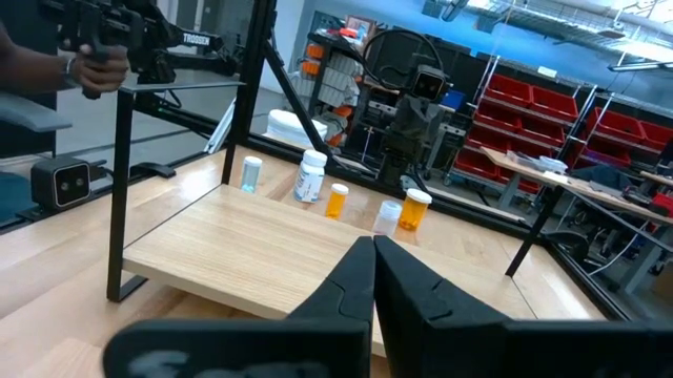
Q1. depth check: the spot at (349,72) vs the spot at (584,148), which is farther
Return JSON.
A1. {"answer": "spot at (584,148)"}

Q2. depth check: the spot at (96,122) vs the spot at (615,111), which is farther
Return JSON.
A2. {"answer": "spot at (615,111)"}

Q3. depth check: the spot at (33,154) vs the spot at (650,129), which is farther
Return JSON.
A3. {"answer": "spot at (650,129)"}

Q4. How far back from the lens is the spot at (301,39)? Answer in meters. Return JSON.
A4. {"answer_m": 4.28}

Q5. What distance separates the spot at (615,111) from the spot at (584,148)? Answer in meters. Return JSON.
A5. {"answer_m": 0.76}

